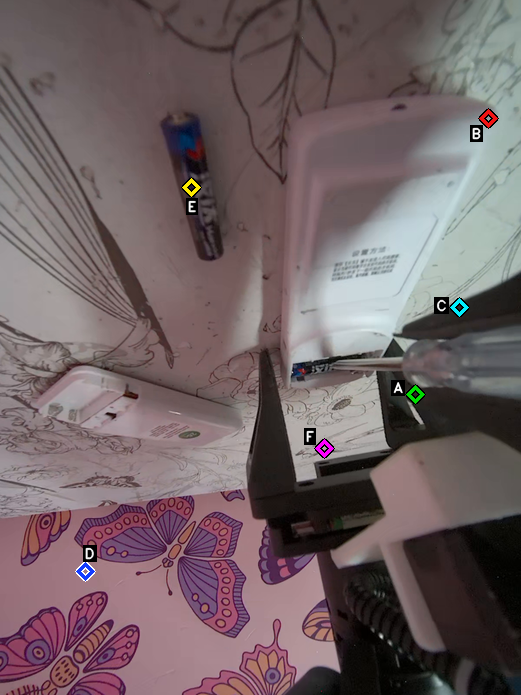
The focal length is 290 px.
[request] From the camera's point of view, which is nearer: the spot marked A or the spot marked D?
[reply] the spot marked A
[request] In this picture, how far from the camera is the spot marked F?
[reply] roughly 0.382 metres
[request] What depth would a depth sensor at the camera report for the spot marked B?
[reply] roughly 0.086 metres
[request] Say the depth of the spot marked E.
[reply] roughly 0.093 metres
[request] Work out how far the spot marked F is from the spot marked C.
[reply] roughly 0.347 metres
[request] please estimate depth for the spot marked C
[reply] roughly 0.068 metres
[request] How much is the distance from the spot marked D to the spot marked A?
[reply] roughly 0.581 metres
